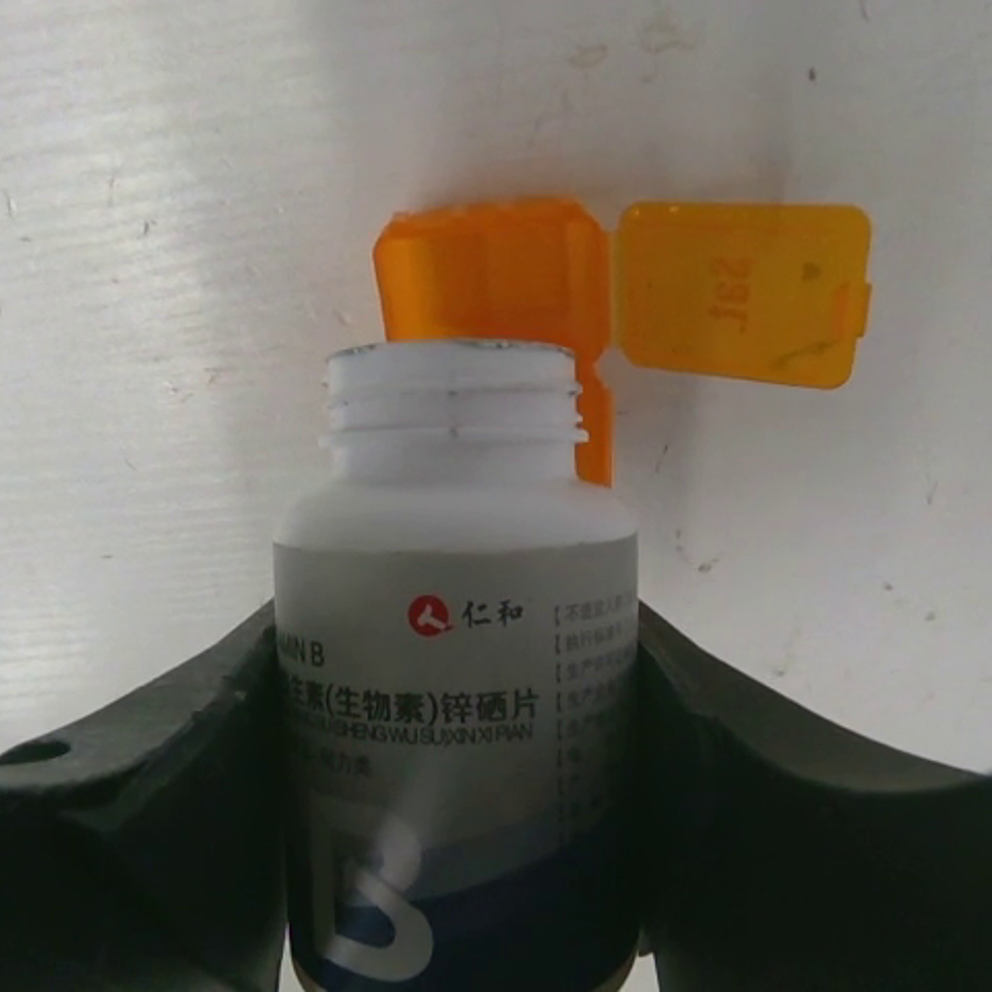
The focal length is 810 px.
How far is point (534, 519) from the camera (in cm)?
9.5
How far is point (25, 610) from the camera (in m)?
0.20
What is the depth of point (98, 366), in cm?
16.6
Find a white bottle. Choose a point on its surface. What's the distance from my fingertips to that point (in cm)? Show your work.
Where the fingertips would meet: pixel (462, 597), depth ≈ 14.9 cm
White bottle: pixel (455, 583), depth ≈ 9.2 cm
Ahead = object depth − fingertip depth = 9.2 − 14.9 = -5.7 cm
Right of the fingertips ≈ 0.0 cm
Down from the fingertips ≈ -0.8 cm
Total distance = √(ahead² + right² + down²) = √((-5.7)² + 0.0² + (-0.8)²) = 5.8 cm
